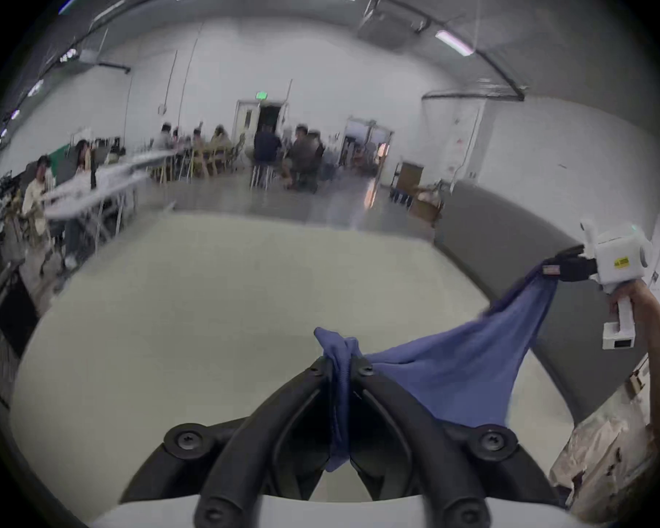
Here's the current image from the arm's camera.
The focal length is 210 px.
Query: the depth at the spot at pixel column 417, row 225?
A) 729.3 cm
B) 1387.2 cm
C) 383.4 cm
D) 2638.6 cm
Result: C
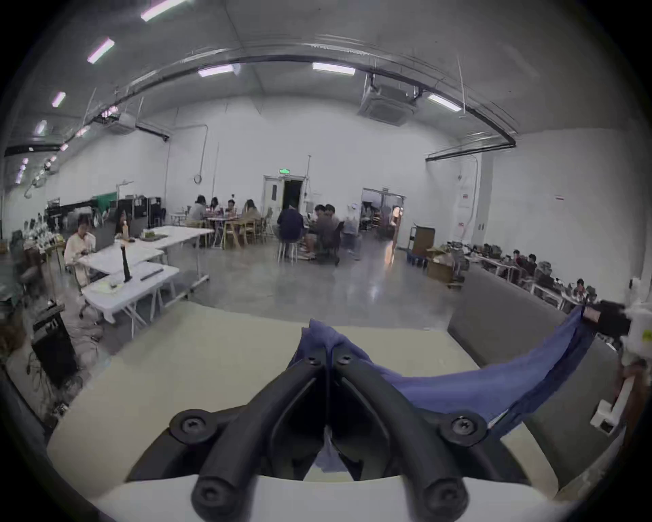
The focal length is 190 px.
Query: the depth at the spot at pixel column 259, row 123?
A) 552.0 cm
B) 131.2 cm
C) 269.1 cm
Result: A
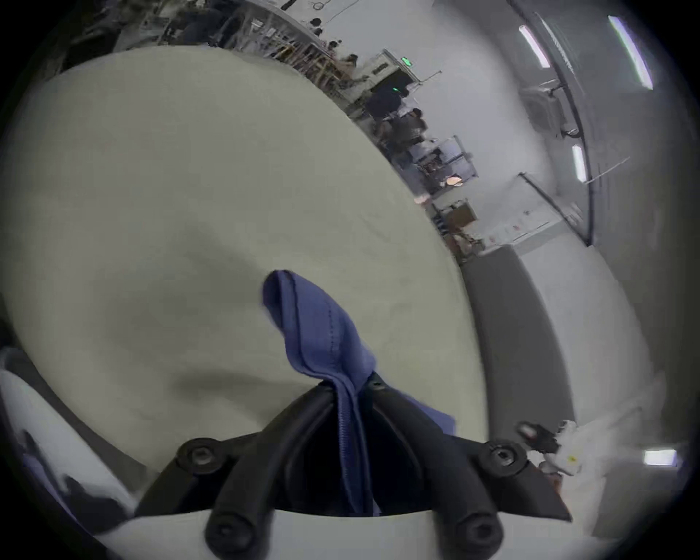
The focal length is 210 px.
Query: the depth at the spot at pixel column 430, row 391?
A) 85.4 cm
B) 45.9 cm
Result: B
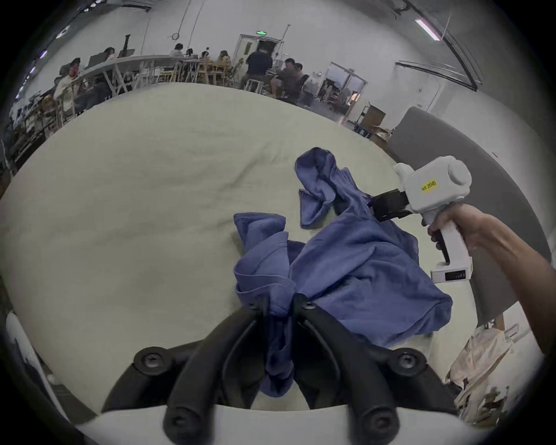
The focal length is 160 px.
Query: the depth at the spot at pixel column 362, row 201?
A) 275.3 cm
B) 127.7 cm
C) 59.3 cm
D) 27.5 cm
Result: D
